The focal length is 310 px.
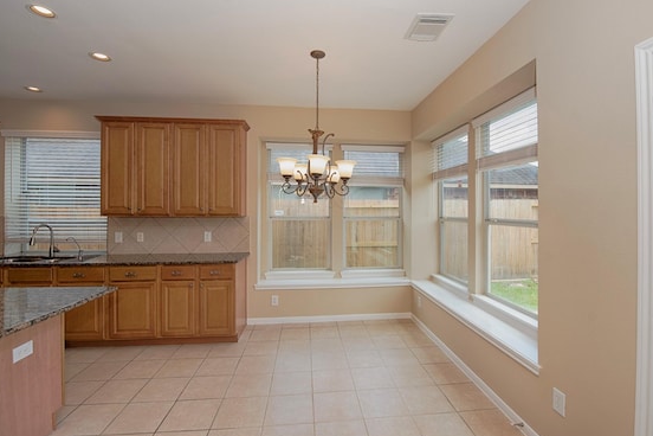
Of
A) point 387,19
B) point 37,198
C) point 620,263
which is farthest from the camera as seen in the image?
point 37,198

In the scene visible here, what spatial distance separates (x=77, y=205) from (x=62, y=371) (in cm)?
245

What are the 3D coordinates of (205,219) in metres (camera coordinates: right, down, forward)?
(-1.53, 0.02, 4.00)

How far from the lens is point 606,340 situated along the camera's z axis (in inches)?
58.0

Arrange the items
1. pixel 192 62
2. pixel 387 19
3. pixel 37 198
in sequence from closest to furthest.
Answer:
pixel 387 19 → pixel 192 62 → pixel 37 198

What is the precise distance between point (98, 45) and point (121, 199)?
1.61 meters

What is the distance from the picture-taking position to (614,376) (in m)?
1.43

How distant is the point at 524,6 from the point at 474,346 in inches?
100

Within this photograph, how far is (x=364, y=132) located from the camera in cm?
411

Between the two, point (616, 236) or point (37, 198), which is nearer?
point (616, 236)

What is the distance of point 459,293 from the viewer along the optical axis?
350cm

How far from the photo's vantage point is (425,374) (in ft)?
9.16

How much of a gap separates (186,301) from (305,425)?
197 centimetres

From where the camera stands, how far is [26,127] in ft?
12.6

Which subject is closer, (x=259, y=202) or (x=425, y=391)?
(x=425, y=391)

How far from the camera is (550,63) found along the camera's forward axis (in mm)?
1794

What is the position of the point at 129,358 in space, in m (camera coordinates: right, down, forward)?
(-1.98, 1.41, 3.21)

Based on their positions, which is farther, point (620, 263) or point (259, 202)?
point (259, 202)

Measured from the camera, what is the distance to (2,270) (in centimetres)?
327

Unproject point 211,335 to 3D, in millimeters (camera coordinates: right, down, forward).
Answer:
(-1267, 1296, 3491)

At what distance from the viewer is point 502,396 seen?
2.29m

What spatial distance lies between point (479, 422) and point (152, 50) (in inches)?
151

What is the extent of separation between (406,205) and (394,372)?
7.37 feet
